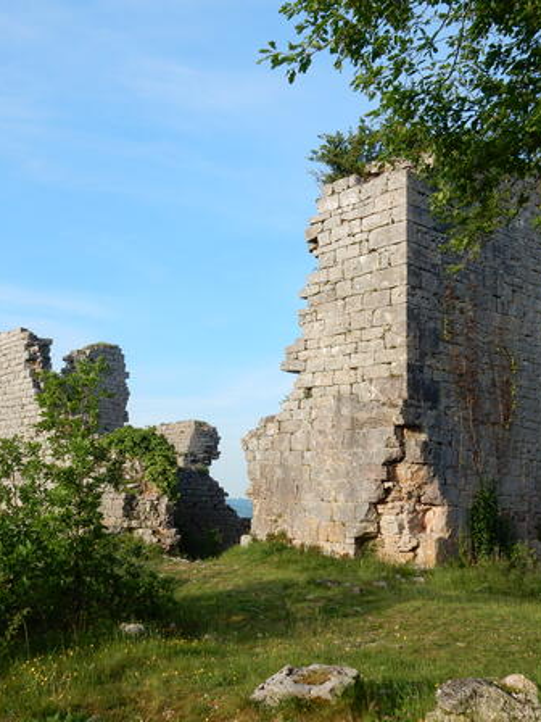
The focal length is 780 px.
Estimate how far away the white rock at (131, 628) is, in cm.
704.9
